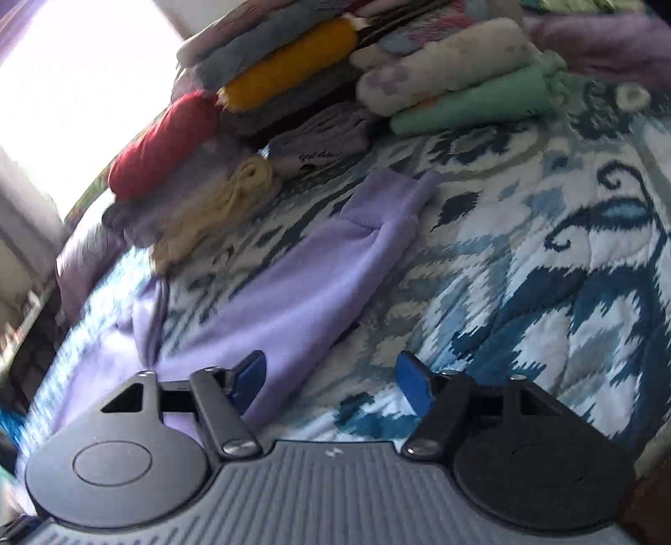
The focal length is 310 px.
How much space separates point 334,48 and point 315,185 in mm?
178

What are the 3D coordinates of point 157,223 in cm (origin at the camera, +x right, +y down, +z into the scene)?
(-26.9, -9.2, 42.2)

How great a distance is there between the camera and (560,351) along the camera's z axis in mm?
99

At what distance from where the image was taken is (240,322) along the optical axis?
0.783 feet

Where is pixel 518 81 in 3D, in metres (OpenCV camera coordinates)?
(0.170, -0.183, 0.202)

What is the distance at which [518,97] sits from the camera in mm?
210

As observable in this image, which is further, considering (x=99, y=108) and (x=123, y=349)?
(x=99, y=108)

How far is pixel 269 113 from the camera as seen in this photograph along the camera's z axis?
364 millimetres

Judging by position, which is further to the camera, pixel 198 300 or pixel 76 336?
pixel 76 336

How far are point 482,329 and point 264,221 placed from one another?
0.312 metres

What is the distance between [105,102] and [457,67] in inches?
79.85

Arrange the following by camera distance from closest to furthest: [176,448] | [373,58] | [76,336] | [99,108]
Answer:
[176,448], [373,58], [76,336], [99,108]

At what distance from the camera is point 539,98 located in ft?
0.648

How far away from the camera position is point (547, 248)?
0.133 meters

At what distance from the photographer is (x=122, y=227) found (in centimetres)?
40.4

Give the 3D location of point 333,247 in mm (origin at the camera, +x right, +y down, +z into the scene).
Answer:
(1, -27, 235)

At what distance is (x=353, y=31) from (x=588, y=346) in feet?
1.264

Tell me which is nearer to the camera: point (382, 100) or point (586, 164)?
point (586, 164)

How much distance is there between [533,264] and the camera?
0.134m

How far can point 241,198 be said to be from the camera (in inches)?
16.47

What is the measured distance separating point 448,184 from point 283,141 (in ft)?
0.878

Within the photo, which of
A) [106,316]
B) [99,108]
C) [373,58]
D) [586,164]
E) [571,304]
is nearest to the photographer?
[571,304]

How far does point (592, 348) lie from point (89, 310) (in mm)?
1428
